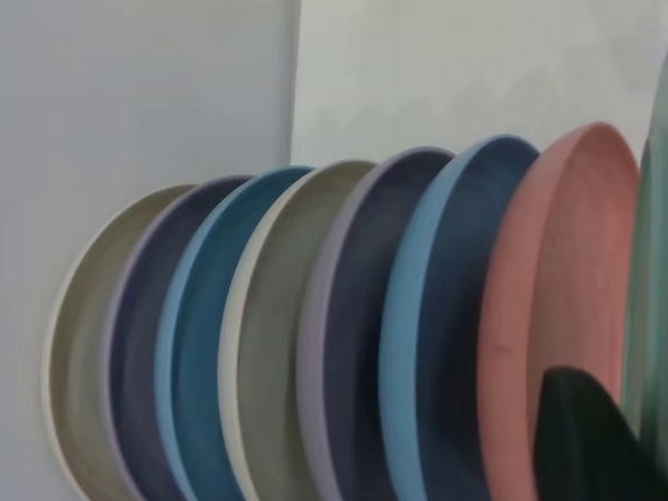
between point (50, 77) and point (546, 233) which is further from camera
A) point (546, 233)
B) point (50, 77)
B)

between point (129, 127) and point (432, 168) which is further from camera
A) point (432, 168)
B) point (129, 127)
B)

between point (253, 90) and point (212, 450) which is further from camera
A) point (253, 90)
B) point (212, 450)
A)

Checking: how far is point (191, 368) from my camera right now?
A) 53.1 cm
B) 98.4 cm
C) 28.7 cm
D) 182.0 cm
C)

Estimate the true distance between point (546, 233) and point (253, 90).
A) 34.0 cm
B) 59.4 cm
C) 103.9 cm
A)

